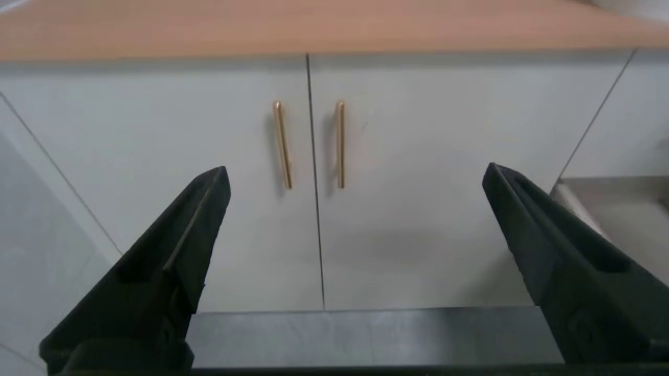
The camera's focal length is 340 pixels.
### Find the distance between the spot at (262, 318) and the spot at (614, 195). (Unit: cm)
90.5cm

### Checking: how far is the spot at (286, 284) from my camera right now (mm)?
808mm

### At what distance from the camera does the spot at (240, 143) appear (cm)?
50.5cm

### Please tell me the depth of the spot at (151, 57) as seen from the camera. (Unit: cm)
40.0cm

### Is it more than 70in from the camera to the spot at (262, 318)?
Nope

